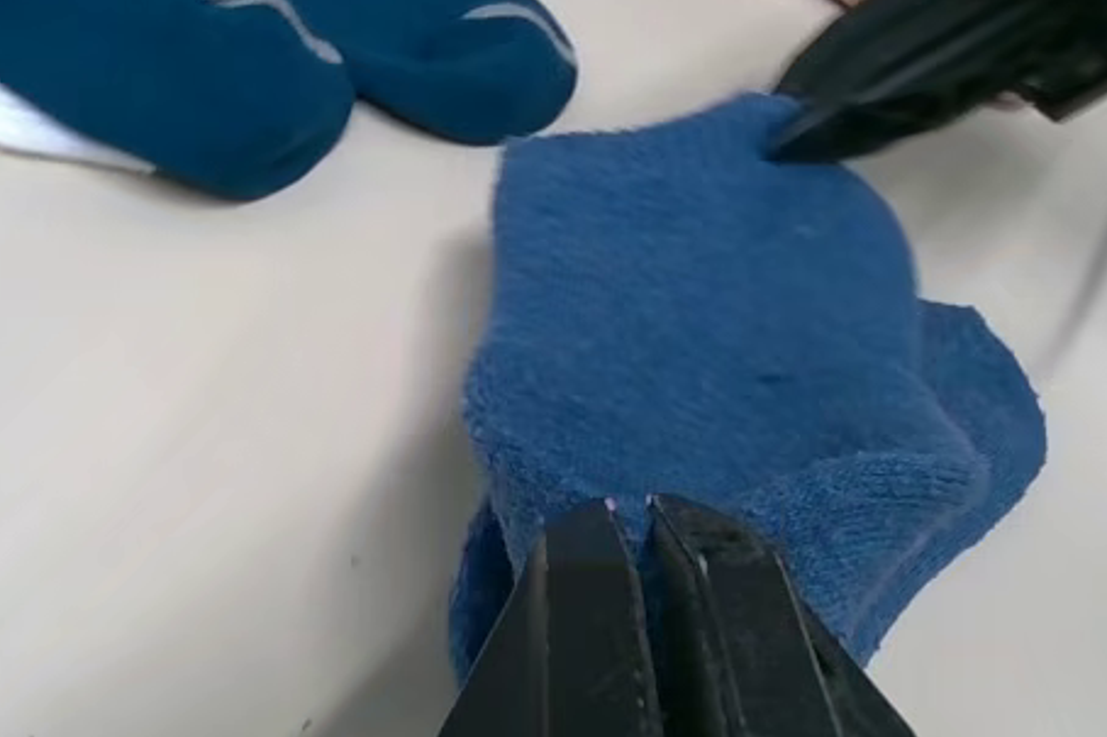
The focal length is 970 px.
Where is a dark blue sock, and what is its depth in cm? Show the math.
Position in the image: (705, 325)
Opposite edges: (466, 388), (919, 374)
Apparent size = √((919 - 466)² + (388 - 374)²) = 453 px
Physical size ≈ 8.0 cm
Depth = focal length · physical size / apparent size = 970 · 8.0 / 453 = 17.1 cm
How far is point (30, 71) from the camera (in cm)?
19.8
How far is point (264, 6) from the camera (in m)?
0.207
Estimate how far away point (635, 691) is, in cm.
6.4
